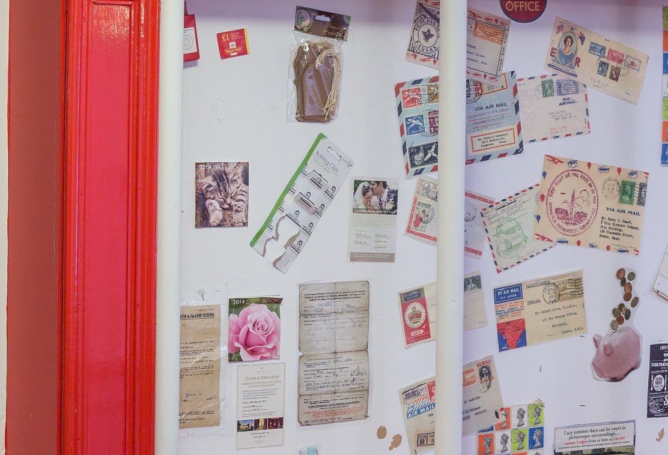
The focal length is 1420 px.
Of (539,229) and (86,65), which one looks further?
(539,229)

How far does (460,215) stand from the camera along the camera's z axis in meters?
3.13

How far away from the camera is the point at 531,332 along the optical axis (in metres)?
3.36

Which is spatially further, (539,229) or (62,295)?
(539,229)

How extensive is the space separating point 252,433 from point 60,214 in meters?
0.66

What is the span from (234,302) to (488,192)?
0.66 m

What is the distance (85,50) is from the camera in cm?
278

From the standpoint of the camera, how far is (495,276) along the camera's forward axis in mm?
3315

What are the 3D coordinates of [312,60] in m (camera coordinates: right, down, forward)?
(-0.05, -0.37, 3.08)

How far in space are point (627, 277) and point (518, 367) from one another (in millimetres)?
362

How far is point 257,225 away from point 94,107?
1.57 feet

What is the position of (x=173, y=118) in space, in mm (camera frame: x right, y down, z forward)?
(-322, -220, 2864)

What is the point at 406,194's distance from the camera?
3200 mm

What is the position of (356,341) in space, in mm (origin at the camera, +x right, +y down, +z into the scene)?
(51, 255, 3187)

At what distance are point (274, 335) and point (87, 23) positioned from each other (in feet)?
2.62

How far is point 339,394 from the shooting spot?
3.18 m

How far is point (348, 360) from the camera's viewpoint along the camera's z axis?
3184 millimetres

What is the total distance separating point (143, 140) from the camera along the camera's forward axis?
2.85 meters

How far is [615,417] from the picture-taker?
3.45 meters

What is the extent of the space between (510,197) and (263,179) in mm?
618
